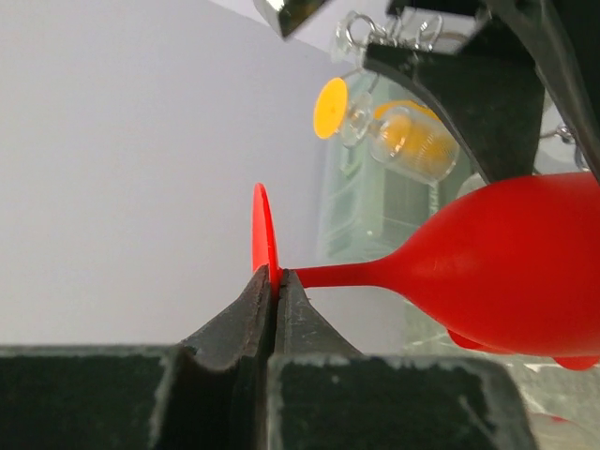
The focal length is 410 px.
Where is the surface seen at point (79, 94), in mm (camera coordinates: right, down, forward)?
(-380, -225, 690)

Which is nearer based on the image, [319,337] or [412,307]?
[319,337]

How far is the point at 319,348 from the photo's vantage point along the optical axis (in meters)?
0.078

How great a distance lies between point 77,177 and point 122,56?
0.250m

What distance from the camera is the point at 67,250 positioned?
0.617m

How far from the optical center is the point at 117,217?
0.659 meters

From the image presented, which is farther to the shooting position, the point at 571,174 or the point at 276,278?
the point at 571,174

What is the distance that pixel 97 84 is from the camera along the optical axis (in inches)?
27.78

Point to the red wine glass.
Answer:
(557, 267)

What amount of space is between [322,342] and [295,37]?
36.98 inches

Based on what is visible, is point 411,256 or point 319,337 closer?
point 319,337

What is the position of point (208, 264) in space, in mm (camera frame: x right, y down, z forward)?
(-157, 68, 695)

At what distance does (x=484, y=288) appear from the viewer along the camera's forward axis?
15.7 cm

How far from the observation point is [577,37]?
121mm

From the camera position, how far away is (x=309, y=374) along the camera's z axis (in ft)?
0.107

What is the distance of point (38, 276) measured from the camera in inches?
23.35

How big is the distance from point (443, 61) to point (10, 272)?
2.084 feet

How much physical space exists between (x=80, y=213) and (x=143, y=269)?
134 millimetres
